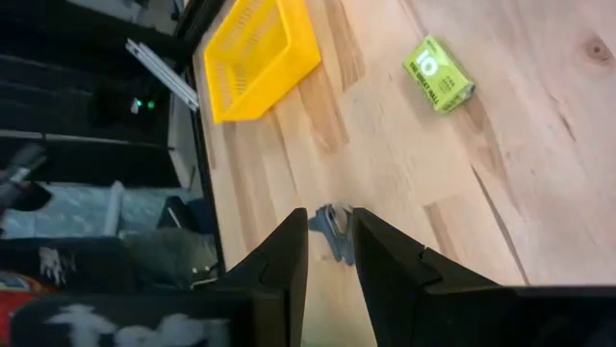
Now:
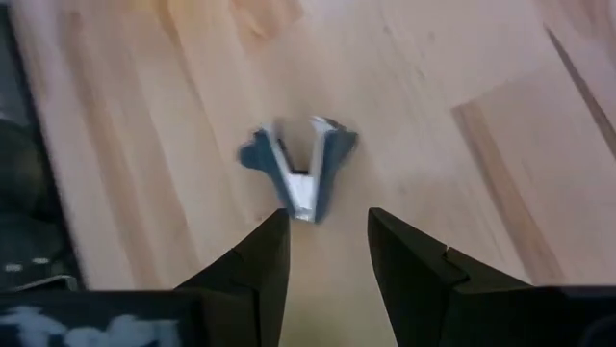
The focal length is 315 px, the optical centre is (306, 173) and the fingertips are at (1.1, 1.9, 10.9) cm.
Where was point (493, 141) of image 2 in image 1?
[446, 228]
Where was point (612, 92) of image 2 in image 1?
[507, 210]
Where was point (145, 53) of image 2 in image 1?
[267, 149]
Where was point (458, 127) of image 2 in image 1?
[427, 217]
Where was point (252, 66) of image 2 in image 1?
[322, 167]
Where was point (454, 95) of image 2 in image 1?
[425, 199]
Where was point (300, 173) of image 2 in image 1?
[342, 236]
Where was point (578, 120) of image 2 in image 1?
[490, 223]
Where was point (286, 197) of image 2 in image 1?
[334, 249]
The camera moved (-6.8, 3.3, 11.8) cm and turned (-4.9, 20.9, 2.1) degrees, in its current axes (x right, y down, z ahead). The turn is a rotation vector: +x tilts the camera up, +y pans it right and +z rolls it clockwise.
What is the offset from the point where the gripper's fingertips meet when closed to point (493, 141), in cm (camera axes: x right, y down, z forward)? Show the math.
In image 1: (446, 228)
Lens distortion: small
With the camera's turn undone = (446, 228) rotated by (4.9, -20.9, -2.1) degrees = (323, 194)
Shift in x = 323 - 493 = -170 px
Pixels from centre = 323 - 306 = 17 px
Depth = (focal length * move right - pixels from centre * move ahead) / shift = (315 * (-6.8) - 17 * 11.8) / (-170) = (-2142 - 200.6) / (-170) = -2342.6 / (-170) = 13.8 cm
Right of the camera = (x - centre x) * depth / focal length = (493 - 306) * 13.8 / 315 = 8.2 cm
Down from the camera = (y - centre y) * depth / focal length = (141 - 173) * 13.8 / 315 = -1.4 cm
From the fingertips = (right, down, depth) - fingertips = (8.2, -1.4, 13.8) - (1.1, 1.9, 10.9) = (7.1, -3.3, 2.9) cm
Between the fingers? no
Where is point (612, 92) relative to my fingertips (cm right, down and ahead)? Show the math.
In image 1: (507, 210)
Lens distortion: small
With the camera's turn undone = (507, 210) rotated by (4.9, -20.9, -2.1) degrees = (371, 175)
Shift in x = 371 - 612 = -241 px
Pixels from centre = 371 - 306 = 65 px
Depth = (focal length * move right - pixels from centre * move ahead) / shift = (315 * (-6.8) - 65 * 11.8) / (-241) = (-2142 - 767) / (-241) = -2909 / (-241) = 12.1 cm
Right of the camera = (x - centre x) * depth / focal length = (612 - 306) * 12.1 / 315 = 11.8 cm
Down from the camera = (y - centre y) * depth / focal length = (92 - 173) * 12.1 / 315 = -3.1 cm
From the fingertips = (right, down, depth) - fingertips = (11.8, -3.1, 12.1) - (1.1, 1.9, 10.9) = (10.7, -5.0, 1.2) cm
Between the fingers? no
